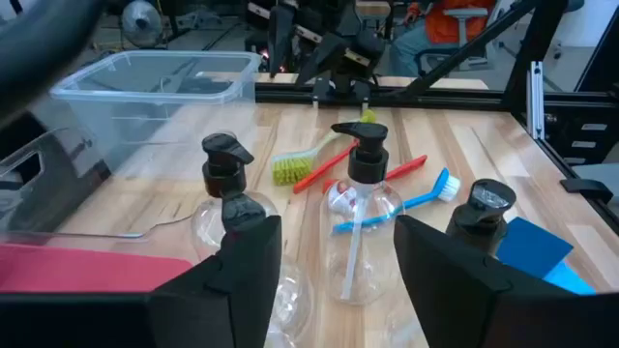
[INFO] the spot at (117, 77) depth (from camera) (cm): 50.9
[INFO] estimated 3D distance, the spot at (117, 77) to the spot at (240, 181) (cm): 42.5
[INFO] the spot at (154, 275) camera depth (cm): 30.1
[INFO] lens-to-spot at (405, 142) distance (cm): 56.1
[INFO] measured depth of the spot at (240, 181) (cm): 22.4
[INFO] the spot at (389, 174) depth value (cm): 46.5
[INFO] the spot at (234, 130) z-depth (cm): 46.0
[INFO] camera-to-spot at (477, 188) distance (cm): 16.7
